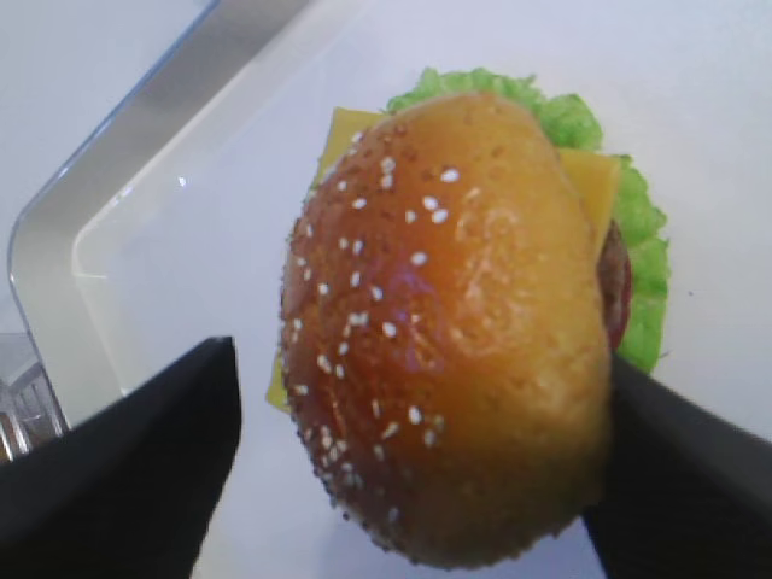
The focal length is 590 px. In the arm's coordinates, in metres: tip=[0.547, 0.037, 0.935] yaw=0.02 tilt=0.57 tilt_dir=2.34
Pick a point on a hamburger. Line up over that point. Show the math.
Hamburger: at (452, 319)
Spot straight below the gripper: (392, 398)
Gap right in the picture ≈ 0.022 m
Gap up in the picture ≈ 0.019 m
Picture right, in the arm's axes = (cos(yaw), sin(yaw)) = (cos(0.02), sin(0.02)) = (1.000, 0.020)
Picture up, in the arm's axes = (-sin(yaw), cos(yaw)) = (-0.020, 1.000)
Move = gap right · picture right + gap up · picture up = 0.022 · (1.000, 0.020) + 0.019 · (-0.020, 1.000) = (0.022, 0.019) m
Goal = tip + move = (0.547, 0.037) + (0.022, 0.019) = (0.569, 0.056) m
Length of the move = √(0.022² + 0.019²) = 0.029 m
Lined up before moving (within 0.02 m)? 0.029 ≥ 0.02, so no
